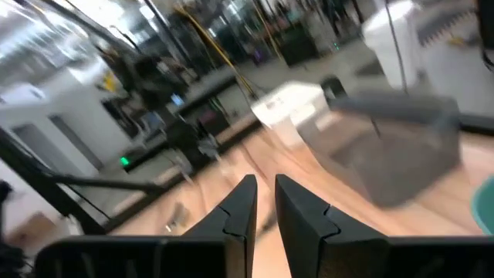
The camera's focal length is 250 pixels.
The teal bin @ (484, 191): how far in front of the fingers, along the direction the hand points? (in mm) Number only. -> 97
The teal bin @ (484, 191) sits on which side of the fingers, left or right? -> right
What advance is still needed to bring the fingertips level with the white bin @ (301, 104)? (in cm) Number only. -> 43.0
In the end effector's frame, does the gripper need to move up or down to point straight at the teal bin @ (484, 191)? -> down
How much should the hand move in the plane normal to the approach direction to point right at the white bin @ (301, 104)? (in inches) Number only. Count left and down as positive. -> -4.3, 2.4
